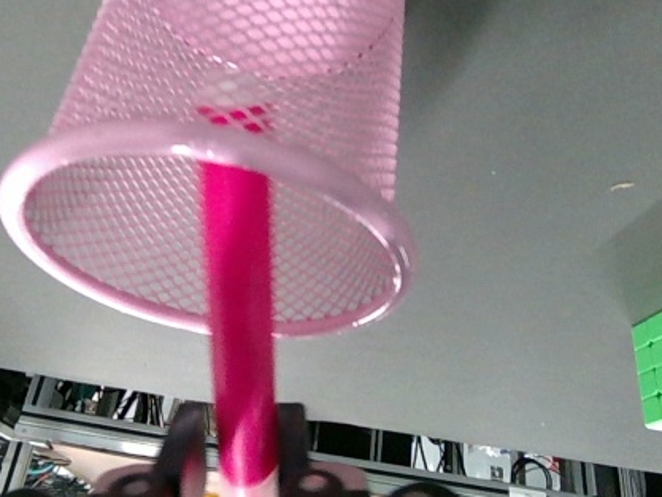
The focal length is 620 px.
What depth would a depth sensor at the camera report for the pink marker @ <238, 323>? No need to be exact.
12 centimeters
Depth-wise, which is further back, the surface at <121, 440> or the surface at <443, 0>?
the surface at <121, 440>
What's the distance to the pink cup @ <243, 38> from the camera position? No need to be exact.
11 centimeters
